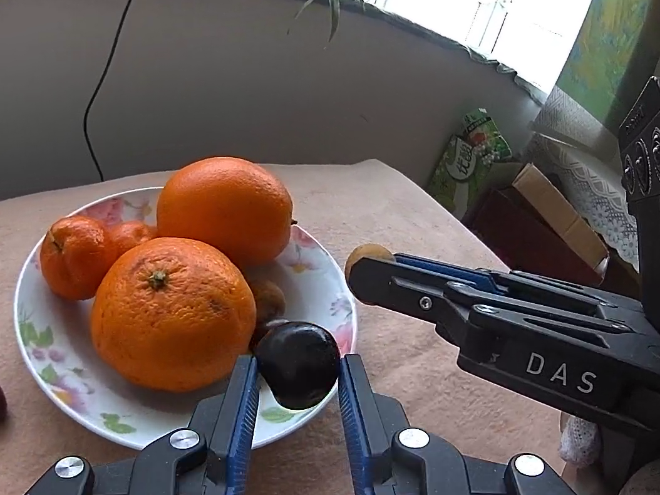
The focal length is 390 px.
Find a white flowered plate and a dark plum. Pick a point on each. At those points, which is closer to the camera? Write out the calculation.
White flowered plate: at (64, 363), depth: about 14.2 cm
Dark plum: at (297, 354), depth: about 11.4 cm
Comparison: 11.4 < 14.2
Closer to the camera: dark plum
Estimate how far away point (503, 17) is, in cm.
149.3
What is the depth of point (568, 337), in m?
0.080
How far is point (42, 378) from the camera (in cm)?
12.4
